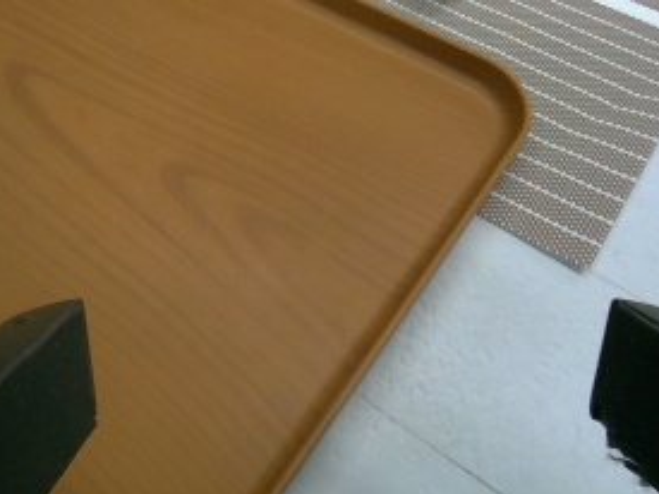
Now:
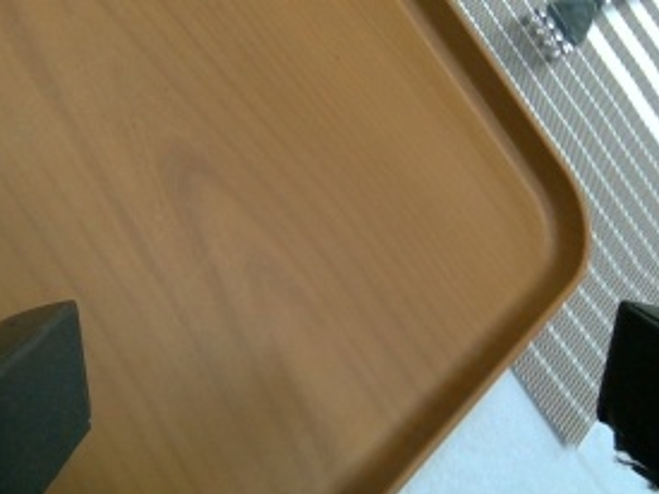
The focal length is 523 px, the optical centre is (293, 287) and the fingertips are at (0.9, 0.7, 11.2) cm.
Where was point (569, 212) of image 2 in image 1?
[503, 87]
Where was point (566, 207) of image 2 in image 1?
[500, 84]
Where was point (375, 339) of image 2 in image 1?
[354, 237]
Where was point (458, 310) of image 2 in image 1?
[426, 195]
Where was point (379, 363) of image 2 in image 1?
[364, 253]
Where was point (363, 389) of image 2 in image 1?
[355, 274]
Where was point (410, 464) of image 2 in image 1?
[398, 311]
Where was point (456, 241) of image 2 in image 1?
[406, 148]
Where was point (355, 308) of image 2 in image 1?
[332, 221]
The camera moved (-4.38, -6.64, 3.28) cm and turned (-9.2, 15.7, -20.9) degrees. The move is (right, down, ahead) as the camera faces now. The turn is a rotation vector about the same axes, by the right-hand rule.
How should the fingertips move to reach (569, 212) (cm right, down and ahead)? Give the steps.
Same point in image 1: (503, 87)
Lens distortion: small
Without the rotation = (503, 87) rotated by (9.2, -15.7, 20.9) degrees = (429, 71)
Disparity in y = 71 - 212 = -141 px
Pixels from centre = 71 - 287 = -216 px
Depth = (focal length * move down - pixels from centre * move ahead) / disparity = (523 * (-6.64) - (-216) * 3.28) / (-141) = (-3472.72 - (-708.48)) / (-141) = -2764.24 / (-141) = 19.6 cm
Right of the camera = (x - centre x) * depth / focal length = (569 - 293) * 19.6 / 523 = 10.3 cm
Down from the camera = (y - centre y) * depth / focal length = (212 - 287) * 19.6 / 523 = -2.8 cm
From the fingertips = (right, down, depth) - fingertips = (10.3, -2.8, 19.6) - (0.9, 0.7, 11.2) = (9.4, -3.5, 8.4) cm
Would closing now pinch that exact spot? no
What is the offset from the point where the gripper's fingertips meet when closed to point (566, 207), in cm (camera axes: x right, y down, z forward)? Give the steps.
Same point in image 1: (500, 84)
Lens distortion: small
Without the rotation = (500, 84) rotated by (9.2, -15.7, 20.9) degrees = (428, 67)
Disparity in y = 67 - 207 = -140 px
Pixels from centre = 67 - 287 = -220 px
Depth = (focal length * move down - pixels from centre * move ahead) / disparity = (523 * (-6.64) - (-220) * 3.28) / (-140) = (-3472.72 - (-721.6)) / (-140) = -2751.12 / (-140) = 19.7 cm
Right of the camera = (x - centre x) * depth / focal length = (566 - 293) * 19.7 / 523 = 10.3 cm
Down from the camera = (y - centre y) * depth / focal length = (207 - 287) * 19.7 / 523 = -3.0 cm
From the fingertips = (right, down, depth) - fingertips = (10.3, -3.0, 19.7) - (0.9, 0.7, 11.2) = (9.4, -3.7, 8.5) cm
Would closing now pinch that exact spot? no
